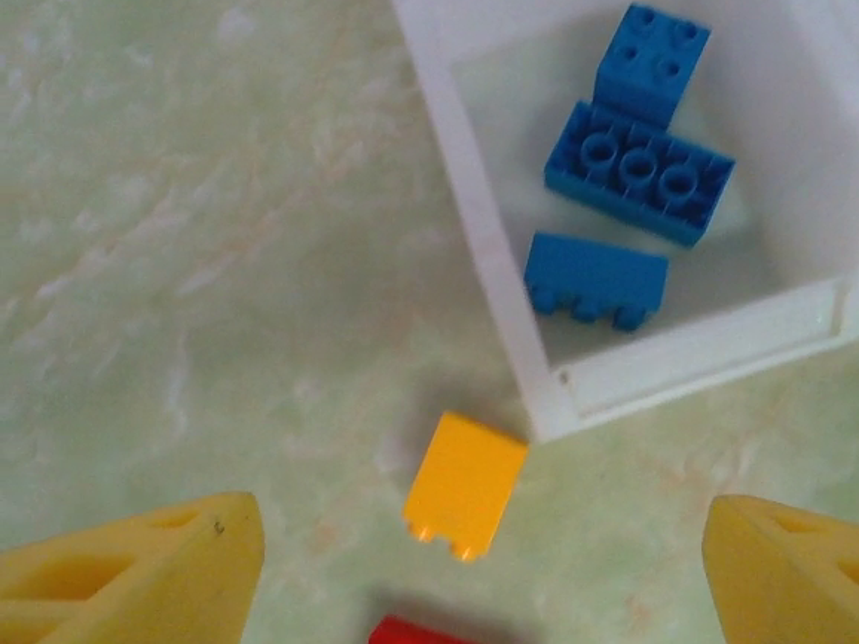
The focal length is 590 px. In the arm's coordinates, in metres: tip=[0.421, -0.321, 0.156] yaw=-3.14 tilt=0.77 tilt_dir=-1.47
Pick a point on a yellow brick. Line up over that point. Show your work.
Yellow brick: pixel (464, 484)
Where the gripper would land: (510, 473)
Offset right in the image ≈ -0.016 m
Offset up in the image ≈ -0.003 m
Image right, in the arm's axes = (cos(yaw), sin(yaw)) = (cos(-3.14), sin(-3.14)) = (-1.000, -0.002)
Image up, in the arm's axes = (-sin(yaw), cos(yaw)) = (0.002, -1.000)
Move = offset right × image right + offset up × image up = -0.016 × (-1.000, -0.002) + (-0.003) × (0.002, -1.000) = (0.016, 0.003) m
Target = tip + move = (0.421, -0.321) + (0.016, 0.003) = (0.437, -0.318) m
Length of the move = √(0.016² + 0.003²) = 0.016 m
Lined up to begin with (within 0.02 m)? 0.016 < 0.02, so yes
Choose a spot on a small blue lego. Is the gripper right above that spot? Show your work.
Small blue lego: pixel (651, 179)
Where the gripper would land: (510, 473)
Offset right in the image ≈ 0.052 m
Offset up in the image ≈ 0.108 m
Image right, in the arm's axes = (cos(yaw), sin(yaw)) = (cos(-3.14), sin(-3.14)) = (-1.000, -0.002)
Image up, in the arm's axes = (-sin(yaw), cos(yaw)) = (0.002, -1.000)
Move = offset right × image right + offset up × image up = 0.052 × (-1.000, -0.002) + 0.108 × (0.002, -1.000) = (-0.052, -0.108) m
Target = tip + move = (0.421, -0.321) + (-0.052, -0.108) = (0.369, -0.429) m
Length of the move = √((-0.052)² + (-0.108)²) = 0.120 m
Lined up (within 0.02 m)? 0.120 ≥ 0.02, so no
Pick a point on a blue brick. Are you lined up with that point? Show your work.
Blue brick: pixel (651, 55)
Where the gripper would land: (510, 473)
Offset right in the image ≈ 0.051 m
Offset up in the image ≈ 0.148 m
Image right, in the arm's axes = (cos(yaw), sin(yaw)) = (cos(-3.14), sin(-3.14)) = (-1.000, -0.002)
Image up, in the arm's axes = (-sin(yaw), cos(yaw)) = (0.002, -1.000)
Move = offset right × image right + offset up × image up = 0.051 × (-1.000, -0.002) + 0.148 × (0.002, -1.000) = (-0.051, -0.148) m
Target = tip + move = (0.421, -0.321) + (-0.051, -0.148) = (0.370, -0.469) m
Length of the move = √((-0.051)² + (-0.148)²) = 0.157 m
Lined up (within 0.02 m)? 0.157 ≥ 0.02, so no
